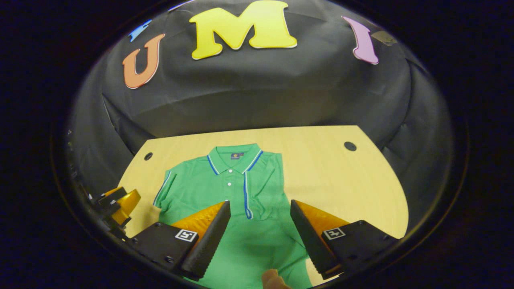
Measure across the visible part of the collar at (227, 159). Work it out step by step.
Real span ≈ 15.8 cm
Endpoints: (209, 161), (258, 157)
Span in the image = √((258 − 209)² + (161 − 157)²) = 49 px
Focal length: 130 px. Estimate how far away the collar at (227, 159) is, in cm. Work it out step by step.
Distance from the camera = focal length × real span / span in the image = 130 × 15.8 / 49 = 41.9 cm
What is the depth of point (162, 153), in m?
0.45
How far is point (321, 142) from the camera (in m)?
0.43
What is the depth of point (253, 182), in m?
0.32
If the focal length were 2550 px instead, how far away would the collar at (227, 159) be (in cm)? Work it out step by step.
Distance from the camera = focal length × real span / span in the image = 2550 × 15.8 / 49 = 822.2 cm
